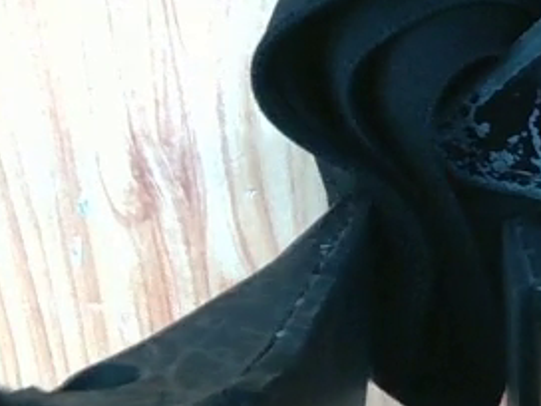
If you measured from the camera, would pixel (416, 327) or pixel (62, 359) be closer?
Pixel (416, 327) is closest.
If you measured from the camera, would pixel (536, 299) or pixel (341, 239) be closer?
Pixel (536, 299) is closest.
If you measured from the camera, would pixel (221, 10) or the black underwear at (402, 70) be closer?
The black underwear at (402, 70) is closest.
